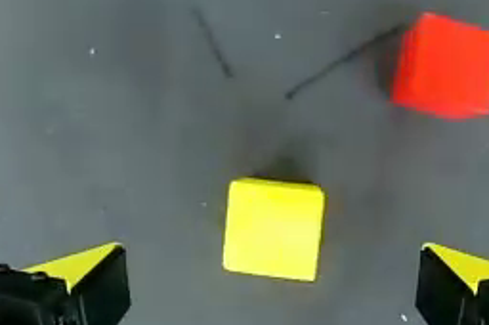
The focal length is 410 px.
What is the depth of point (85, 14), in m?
0.17
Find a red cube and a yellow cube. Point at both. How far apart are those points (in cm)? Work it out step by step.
Red cube: pixel (451, 56), depth: about 13.1 cm
Yellow cube: pixel (272, 232), depth: about 12.5 cm
Gap across the image: about 8.4 cm
Depth gap = 13.1 - 12.5 = 0.6 cm
Distance = sqrt(gap across the image^2 + depth gap^2) = sqrt(8.4^2 + 0.6^2) = 8.4 cm
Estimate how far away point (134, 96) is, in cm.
16.4
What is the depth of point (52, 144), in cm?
16.3
